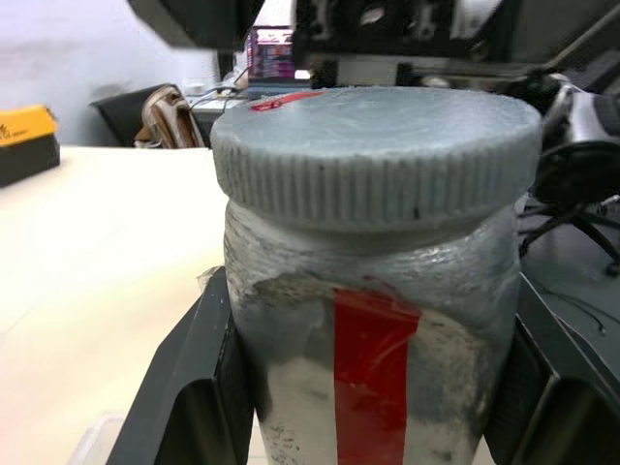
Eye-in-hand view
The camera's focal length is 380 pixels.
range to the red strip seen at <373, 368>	2 in
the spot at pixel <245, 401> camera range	3 in
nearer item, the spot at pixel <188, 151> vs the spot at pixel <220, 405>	the spot at pixel <220, 405>
